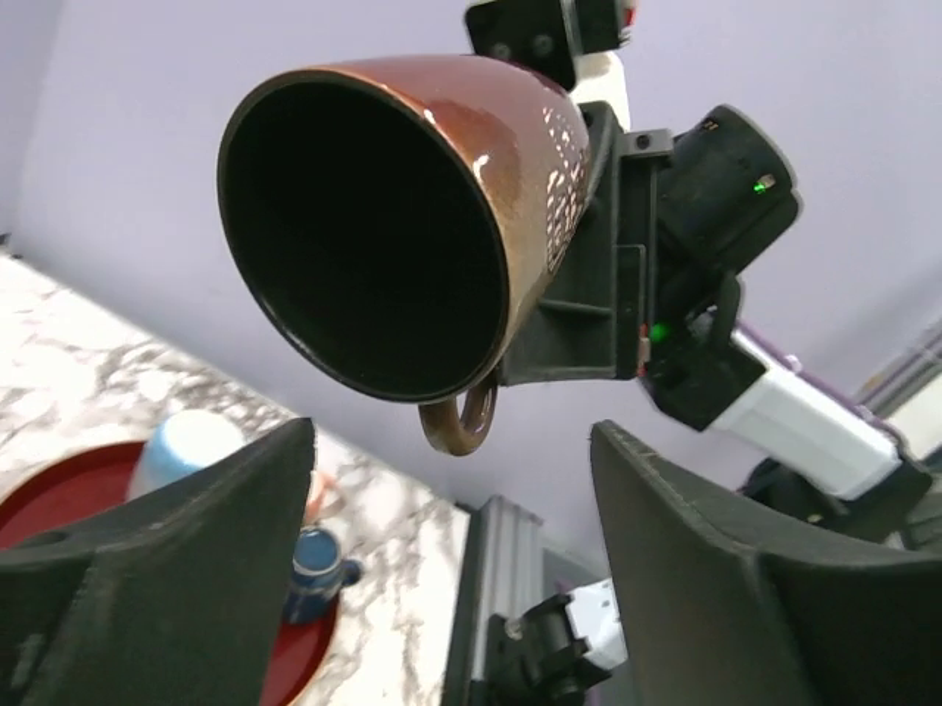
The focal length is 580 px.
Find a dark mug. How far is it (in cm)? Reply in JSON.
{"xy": [404, 191], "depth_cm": 15.0}
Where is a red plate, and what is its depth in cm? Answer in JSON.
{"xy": [86, 484], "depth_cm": 53.5}
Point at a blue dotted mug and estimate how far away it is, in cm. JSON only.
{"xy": [321, 572], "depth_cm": 50.7}
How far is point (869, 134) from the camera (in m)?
0.586
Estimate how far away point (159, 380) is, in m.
0.687
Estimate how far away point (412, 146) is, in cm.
14.8
